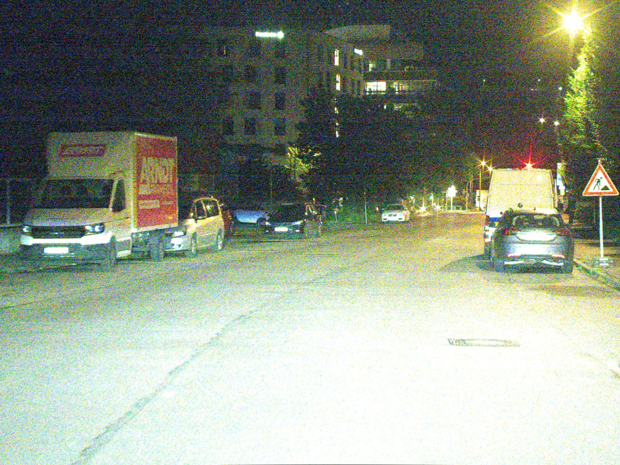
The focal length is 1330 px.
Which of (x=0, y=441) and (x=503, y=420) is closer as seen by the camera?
(x=0, y=441)

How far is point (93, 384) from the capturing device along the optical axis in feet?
37.8

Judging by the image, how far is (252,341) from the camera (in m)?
15.0

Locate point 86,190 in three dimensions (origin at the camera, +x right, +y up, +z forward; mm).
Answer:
(-5310, 988, 31626)

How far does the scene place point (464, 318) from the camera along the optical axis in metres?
18.1

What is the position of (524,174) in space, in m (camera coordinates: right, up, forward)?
(5.84, 1.55, 36.03)

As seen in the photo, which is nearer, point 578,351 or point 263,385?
point 263,385

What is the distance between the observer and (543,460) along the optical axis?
8148 mm

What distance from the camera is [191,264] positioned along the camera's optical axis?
1270 inches

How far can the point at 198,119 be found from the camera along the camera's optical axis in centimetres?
4127

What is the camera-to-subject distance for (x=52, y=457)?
8.19 metres

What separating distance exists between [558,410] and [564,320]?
26.4 feet

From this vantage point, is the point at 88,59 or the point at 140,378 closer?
the point at 140,378

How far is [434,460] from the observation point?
819 cm

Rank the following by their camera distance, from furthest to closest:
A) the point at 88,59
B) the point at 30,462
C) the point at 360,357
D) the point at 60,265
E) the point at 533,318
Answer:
the point at 88,59 > the point at 60,265 > the point at 533,318 > the point at 360,357 > the point at 30,462

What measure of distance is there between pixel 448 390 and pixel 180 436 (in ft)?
9.98

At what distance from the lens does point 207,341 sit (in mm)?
15084

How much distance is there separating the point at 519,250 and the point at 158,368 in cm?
1835

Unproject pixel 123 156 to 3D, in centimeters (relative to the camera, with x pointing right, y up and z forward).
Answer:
(-433, 175, 3081)

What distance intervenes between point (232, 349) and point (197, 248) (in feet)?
76.0

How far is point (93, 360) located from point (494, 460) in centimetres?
603

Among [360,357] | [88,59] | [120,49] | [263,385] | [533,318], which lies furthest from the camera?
[88,59]

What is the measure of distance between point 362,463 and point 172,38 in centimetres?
3468
